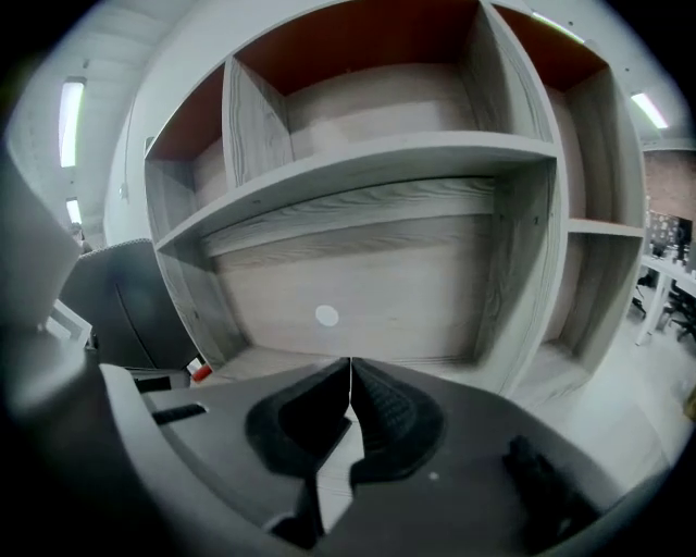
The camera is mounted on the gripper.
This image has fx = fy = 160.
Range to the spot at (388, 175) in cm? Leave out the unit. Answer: 16.5
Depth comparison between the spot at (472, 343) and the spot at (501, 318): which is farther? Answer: spot at (472, 343)
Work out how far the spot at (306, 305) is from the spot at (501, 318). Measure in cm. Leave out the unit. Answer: 34.2
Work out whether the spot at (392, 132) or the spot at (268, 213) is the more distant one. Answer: spot at (268, 213)
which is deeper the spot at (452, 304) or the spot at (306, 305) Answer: spot at (306, 305)
